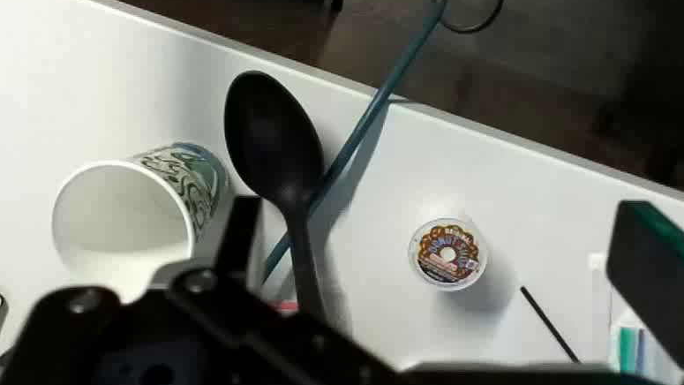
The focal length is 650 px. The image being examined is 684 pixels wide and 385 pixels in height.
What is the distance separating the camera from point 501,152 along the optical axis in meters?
0.444

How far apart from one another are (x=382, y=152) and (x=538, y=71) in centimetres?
89.0

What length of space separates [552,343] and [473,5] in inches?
34.91

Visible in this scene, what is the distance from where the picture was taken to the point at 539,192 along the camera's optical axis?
44.9 centimetres

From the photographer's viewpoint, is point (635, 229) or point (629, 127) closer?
point (635, 229)

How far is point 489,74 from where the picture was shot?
1260 millimetres

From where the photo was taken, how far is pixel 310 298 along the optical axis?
1.496ft

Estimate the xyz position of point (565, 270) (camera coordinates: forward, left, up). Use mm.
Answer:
(463, -155, -54)

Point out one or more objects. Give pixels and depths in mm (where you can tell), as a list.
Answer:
- teal cable [357,139]
- black spoon [274,142]: 414 mm
- coffee pod [448,255]: 424 mm

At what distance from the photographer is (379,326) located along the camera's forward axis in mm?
497

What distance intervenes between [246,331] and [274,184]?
34.1 centimetres

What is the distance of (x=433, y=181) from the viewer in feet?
1.500

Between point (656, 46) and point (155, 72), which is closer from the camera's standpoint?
point (155, 72)

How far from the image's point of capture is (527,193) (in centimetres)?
45.1

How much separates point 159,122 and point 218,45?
73 mm

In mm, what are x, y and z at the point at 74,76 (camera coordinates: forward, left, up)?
(468, 199, 86)

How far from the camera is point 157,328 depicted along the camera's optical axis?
0.111 meters

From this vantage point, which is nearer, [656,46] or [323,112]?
[323,112]
